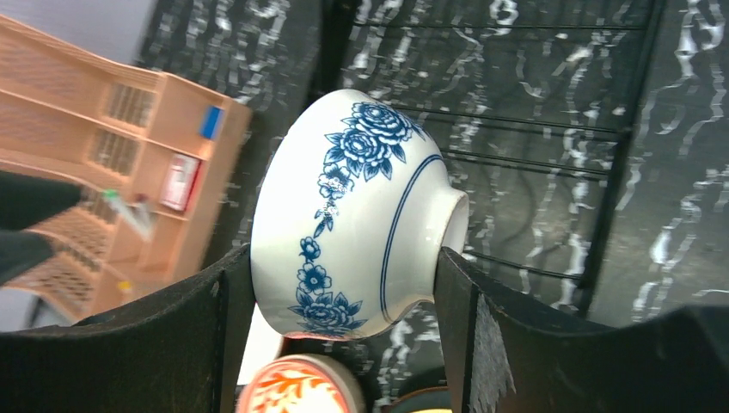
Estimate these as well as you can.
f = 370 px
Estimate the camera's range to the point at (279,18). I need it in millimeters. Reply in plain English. Somewhere near 497mm.
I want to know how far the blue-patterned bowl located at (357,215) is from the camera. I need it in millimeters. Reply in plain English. Maybe 123mm.
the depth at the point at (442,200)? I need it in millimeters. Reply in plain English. Looks like 139mm.
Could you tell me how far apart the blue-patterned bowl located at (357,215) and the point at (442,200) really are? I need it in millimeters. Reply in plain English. Roughly 35mm.
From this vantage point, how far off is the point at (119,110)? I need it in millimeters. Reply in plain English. Depth: 603mm.
